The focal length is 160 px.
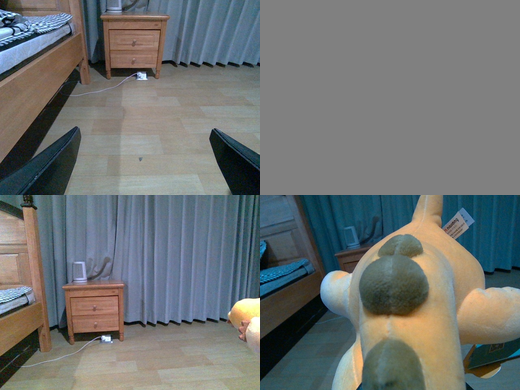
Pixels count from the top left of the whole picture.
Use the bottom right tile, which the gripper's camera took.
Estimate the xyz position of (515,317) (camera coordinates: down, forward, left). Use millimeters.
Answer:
(16, 111, -87)

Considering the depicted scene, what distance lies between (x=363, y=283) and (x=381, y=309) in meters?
0.01

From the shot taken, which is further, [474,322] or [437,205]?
[437,205]

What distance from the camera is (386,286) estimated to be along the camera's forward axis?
0.192ft

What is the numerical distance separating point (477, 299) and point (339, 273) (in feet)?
0.43

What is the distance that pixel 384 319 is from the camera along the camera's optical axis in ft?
0.21

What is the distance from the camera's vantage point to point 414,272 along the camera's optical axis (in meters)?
0.06

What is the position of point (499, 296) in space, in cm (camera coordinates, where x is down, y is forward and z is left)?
(0.2, 11.8, -8.0)

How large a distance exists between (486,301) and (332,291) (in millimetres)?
128

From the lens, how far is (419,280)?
6.3cm

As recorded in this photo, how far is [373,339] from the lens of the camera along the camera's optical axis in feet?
0.20

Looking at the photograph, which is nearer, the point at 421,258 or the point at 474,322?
the point at 421,258

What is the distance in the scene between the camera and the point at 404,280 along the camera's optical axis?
6.0 cm

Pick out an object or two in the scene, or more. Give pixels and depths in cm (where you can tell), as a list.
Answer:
- paper tag (491, 355)
- orange-yellow plush toy (422, 317): 6.4 cm

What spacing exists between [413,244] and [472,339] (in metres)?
0.09

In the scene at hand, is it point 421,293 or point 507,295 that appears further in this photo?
point 507,295

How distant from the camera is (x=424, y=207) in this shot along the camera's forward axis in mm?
163

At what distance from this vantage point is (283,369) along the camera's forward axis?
3.239 feet
